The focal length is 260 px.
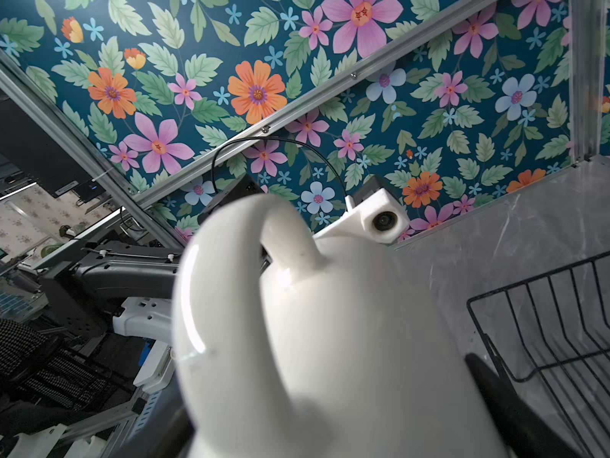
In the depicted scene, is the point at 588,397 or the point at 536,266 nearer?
the point at 588,397

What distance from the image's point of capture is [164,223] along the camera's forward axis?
751 millimetres

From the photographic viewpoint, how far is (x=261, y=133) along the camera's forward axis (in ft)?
1.858

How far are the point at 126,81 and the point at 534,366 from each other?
85.7 centimetres

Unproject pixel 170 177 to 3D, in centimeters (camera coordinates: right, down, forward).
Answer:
(-30.5, -11.4, 65.1)

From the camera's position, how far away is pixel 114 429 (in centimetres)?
76.6

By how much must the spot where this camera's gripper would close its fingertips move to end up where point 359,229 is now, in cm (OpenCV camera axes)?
(3.2, -4.7, 10.9)

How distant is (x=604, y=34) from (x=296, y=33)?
588mm

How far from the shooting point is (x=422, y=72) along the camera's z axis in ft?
1.645

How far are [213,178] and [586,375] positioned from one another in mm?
748

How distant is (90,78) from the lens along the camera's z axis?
1.905 feet

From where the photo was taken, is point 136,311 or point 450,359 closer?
point 450,359

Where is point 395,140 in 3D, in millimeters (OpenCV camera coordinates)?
(217, -197, 579)

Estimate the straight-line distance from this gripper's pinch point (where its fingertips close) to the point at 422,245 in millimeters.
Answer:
568

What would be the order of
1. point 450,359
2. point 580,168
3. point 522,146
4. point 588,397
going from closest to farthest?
point 450,359 < point 588,397 < point 580,168 < point 522,146

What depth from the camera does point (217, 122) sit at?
1.960 feet

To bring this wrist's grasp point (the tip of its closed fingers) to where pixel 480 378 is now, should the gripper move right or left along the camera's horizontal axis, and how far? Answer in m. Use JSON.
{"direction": "right", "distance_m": 0.040}

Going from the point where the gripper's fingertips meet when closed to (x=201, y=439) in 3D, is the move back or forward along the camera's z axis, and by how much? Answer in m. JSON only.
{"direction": "back", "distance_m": 0.044}

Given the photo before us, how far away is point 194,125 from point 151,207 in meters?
0.244

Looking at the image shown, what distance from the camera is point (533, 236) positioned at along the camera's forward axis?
440 mm

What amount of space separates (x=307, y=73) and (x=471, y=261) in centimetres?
49.6

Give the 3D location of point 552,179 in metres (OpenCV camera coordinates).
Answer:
(0.561, -0.104, 0.500)

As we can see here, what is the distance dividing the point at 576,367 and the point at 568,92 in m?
0.546

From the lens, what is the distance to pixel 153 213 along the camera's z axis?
726 mm

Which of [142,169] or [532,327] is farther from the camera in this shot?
[142,169]

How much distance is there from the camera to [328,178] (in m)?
0.644

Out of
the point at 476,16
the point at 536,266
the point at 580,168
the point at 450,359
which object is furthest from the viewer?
the point at 580,168
